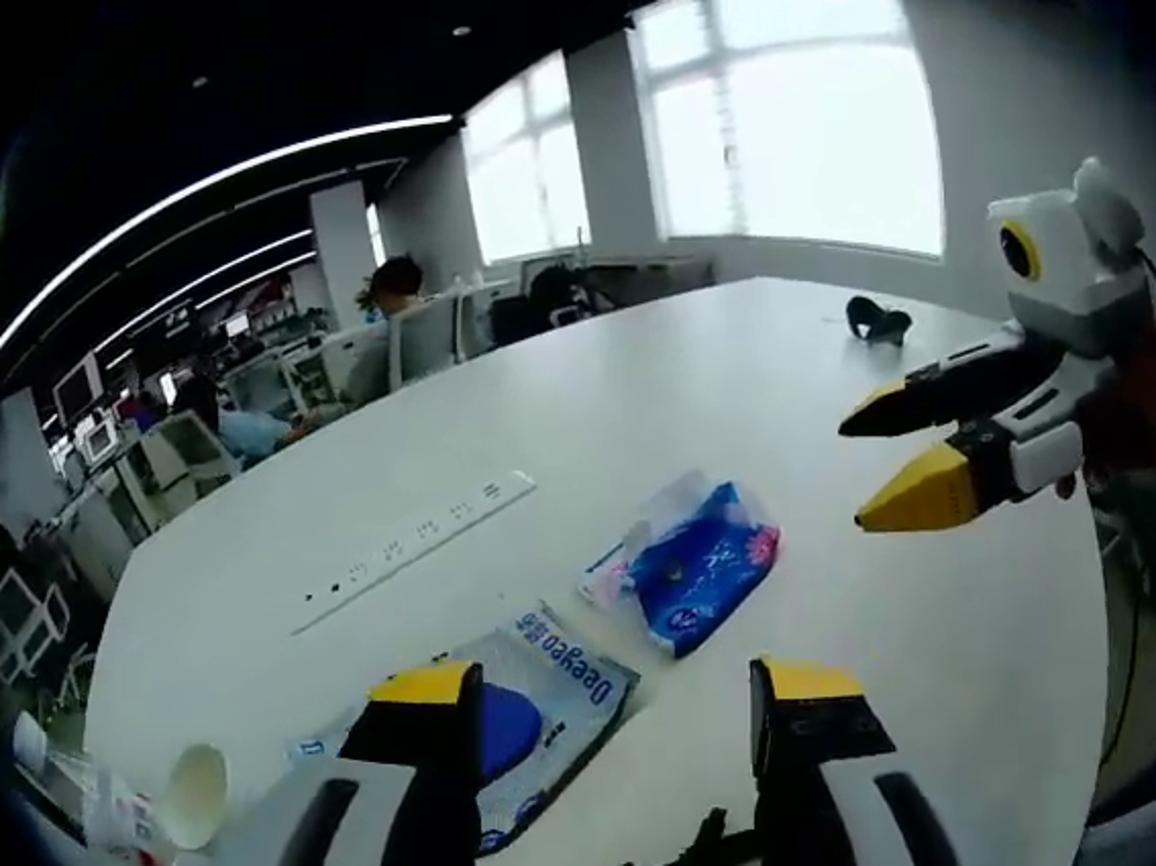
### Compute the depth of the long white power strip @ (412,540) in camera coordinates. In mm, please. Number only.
398

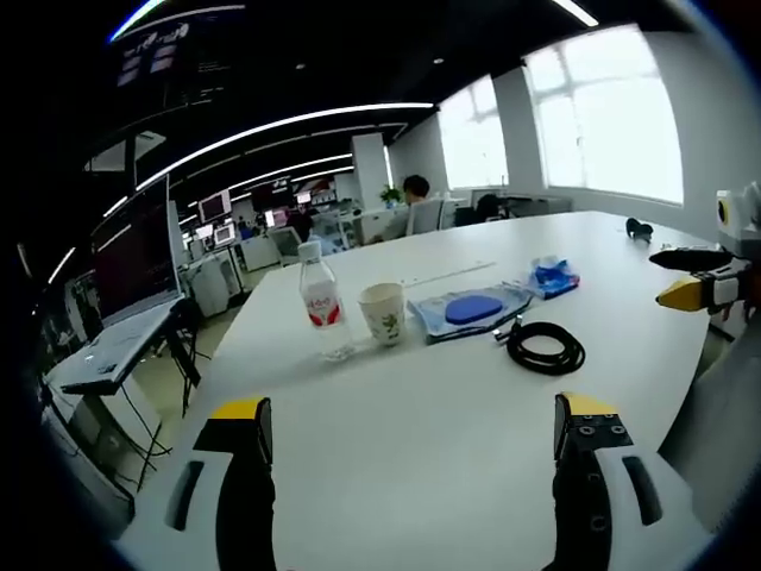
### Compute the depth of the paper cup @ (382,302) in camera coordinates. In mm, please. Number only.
349

